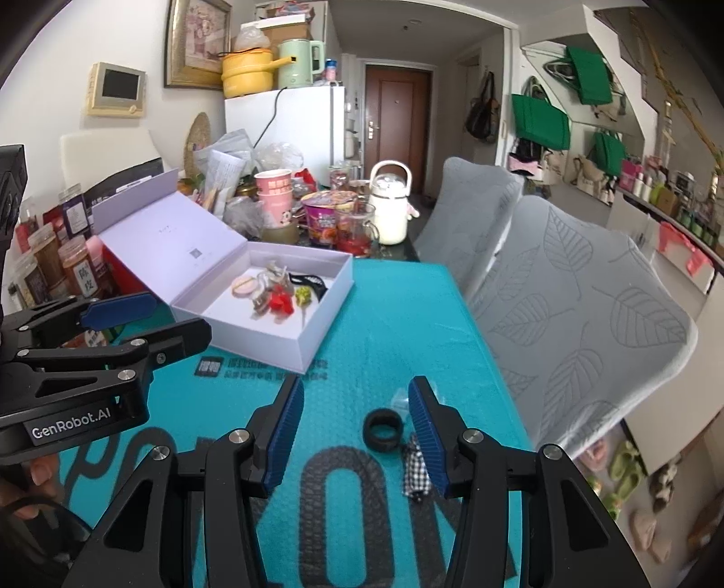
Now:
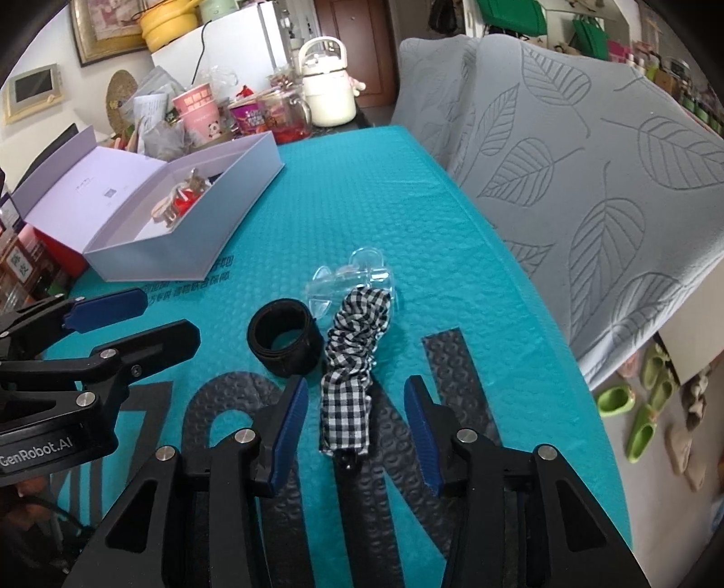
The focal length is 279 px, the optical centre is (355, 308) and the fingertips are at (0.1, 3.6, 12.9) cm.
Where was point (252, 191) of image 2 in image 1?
[336, 306]
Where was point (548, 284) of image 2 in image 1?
[528, 404]
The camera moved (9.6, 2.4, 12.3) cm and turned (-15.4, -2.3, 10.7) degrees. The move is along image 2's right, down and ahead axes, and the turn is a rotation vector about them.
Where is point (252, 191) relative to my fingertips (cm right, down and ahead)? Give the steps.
In image 1: (336, 306)
Lens distortion: too large to triangulate
Estimated depth ≈ 28.6 cm
Right of the camera ≈ -11.9 cm
Down from the camera ≈ -13.6 cm
Offset = (right, down, depth) - fingertips = (-11.9, -13.6, 28.6) - (0.1, 3.6, 12.9) = (-12.0, -17.2, 15.7) cm
Between the fingers? no
